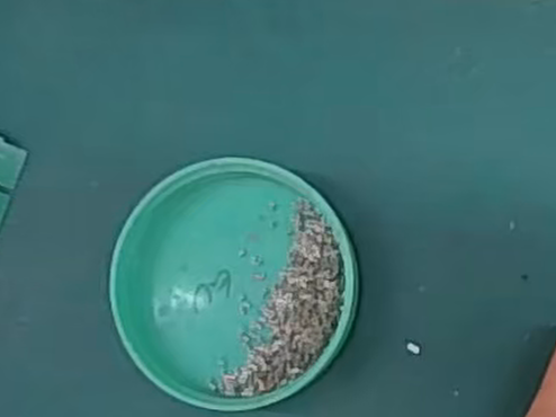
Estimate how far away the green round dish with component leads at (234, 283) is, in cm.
24.3
